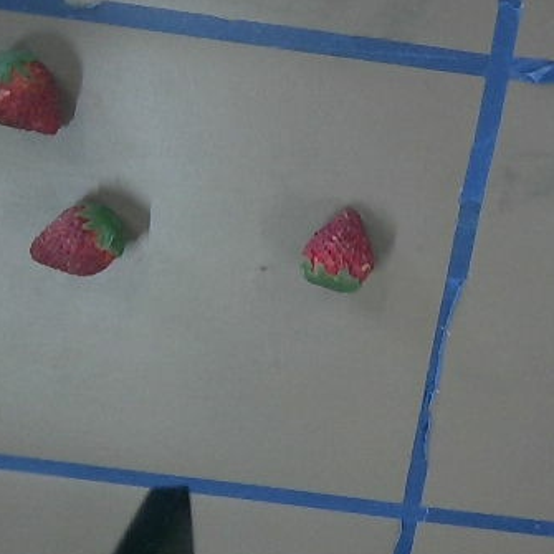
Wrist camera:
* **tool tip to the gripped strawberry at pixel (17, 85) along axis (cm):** 15.9
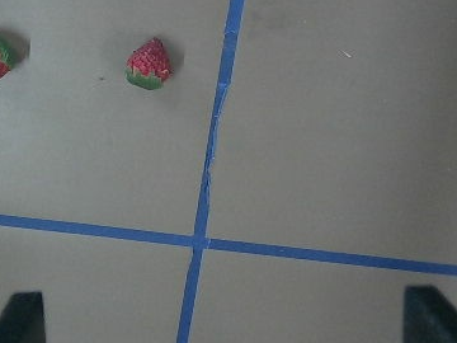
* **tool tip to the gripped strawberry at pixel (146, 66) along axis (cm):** 25.4
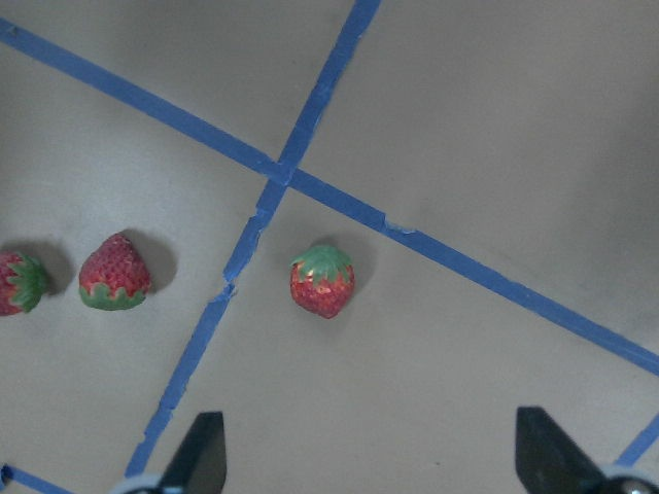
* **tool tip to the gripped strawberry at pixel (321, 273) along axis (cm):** 5.7
